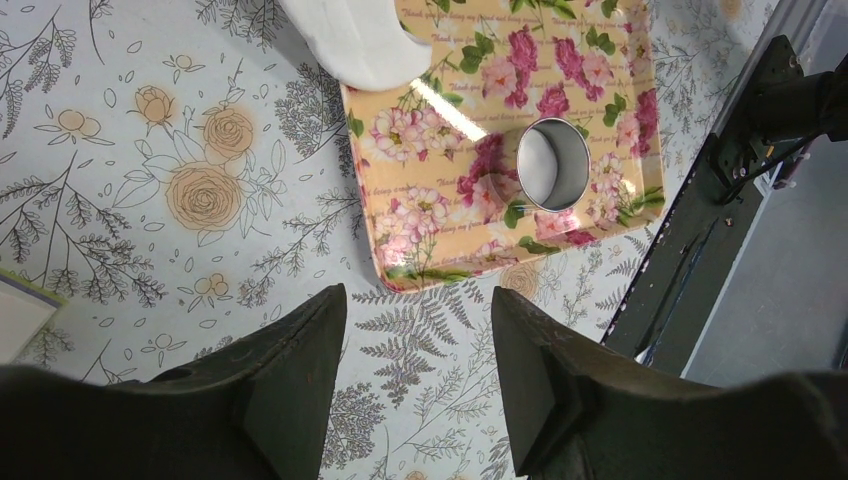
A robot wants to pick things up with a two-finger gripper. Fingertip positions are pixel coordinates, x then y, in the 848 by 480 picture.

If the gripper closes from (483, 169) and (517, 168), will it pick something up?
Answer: Yes

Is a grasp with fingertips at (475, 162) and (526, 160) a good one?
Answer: Yes

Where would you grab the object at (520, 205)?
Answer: [[503, 111], [514, 227]]

